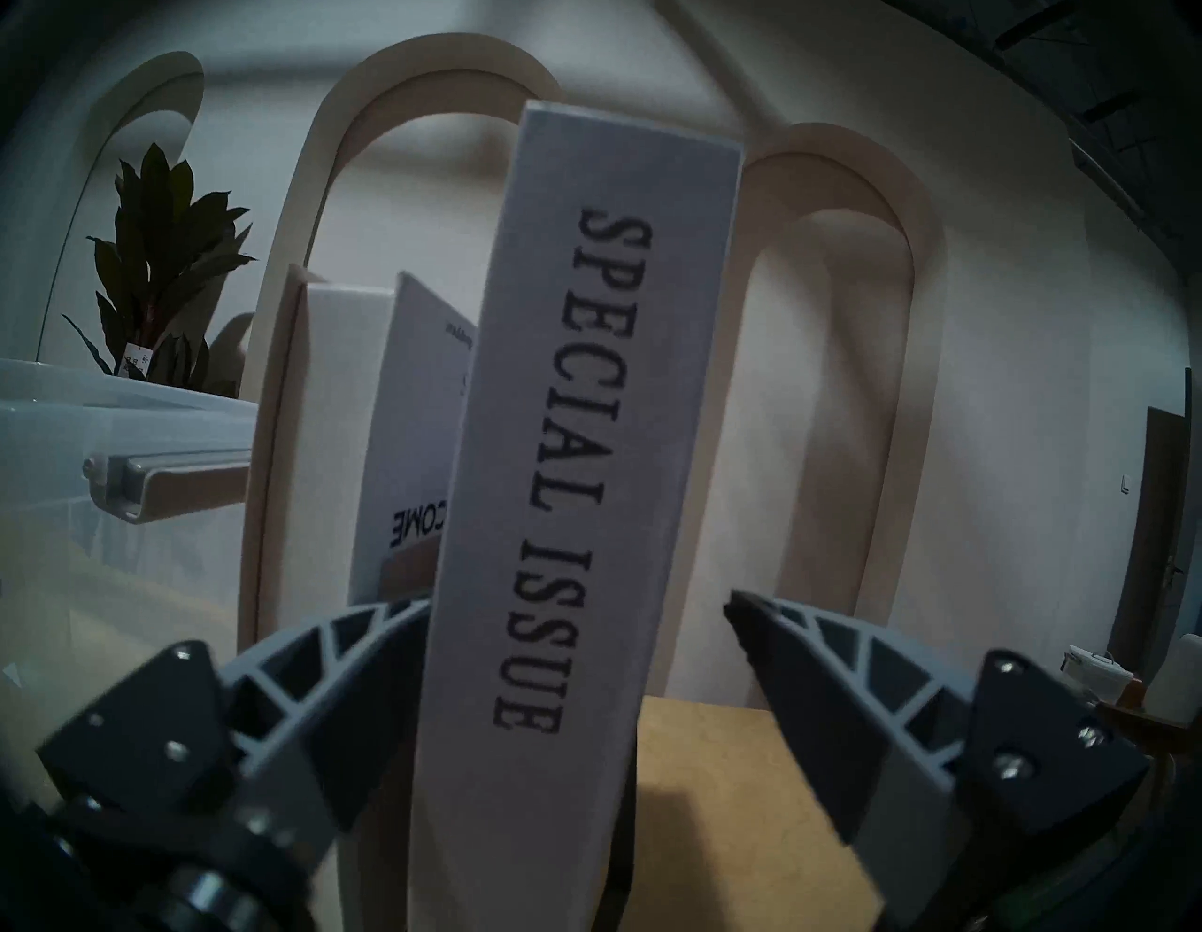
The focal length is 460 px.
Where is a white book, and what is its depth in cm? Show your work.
Position in the image: (603, 286)
Opposite edges: (450, 512), (672, 550)
Size in pixels = sqrt((672 - 450)^2 + (550 - 512)^2) = 225 px
Actual size: about 4.0 cm
Distance = focal length * actual size / size in pixels = 460 * 4.0 / 225 = 8.2 cm
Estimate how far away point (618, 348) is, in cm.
7.8
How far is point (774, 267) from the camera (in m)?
1.497
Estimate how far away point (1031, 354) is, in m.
1.395
